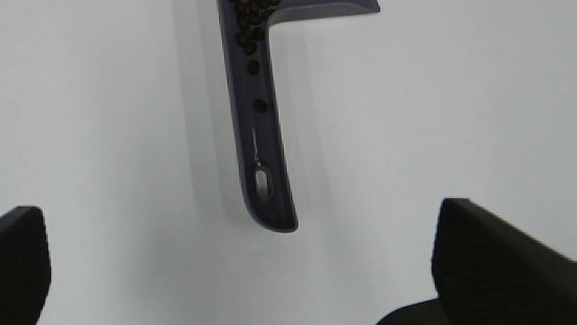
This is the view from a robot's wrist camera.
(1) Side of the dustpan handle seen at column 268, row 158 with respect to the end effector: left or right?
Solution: I'm going with right.
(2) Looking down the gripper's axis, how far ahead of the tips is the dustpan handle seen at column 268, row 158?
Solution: 8.6 inches more.
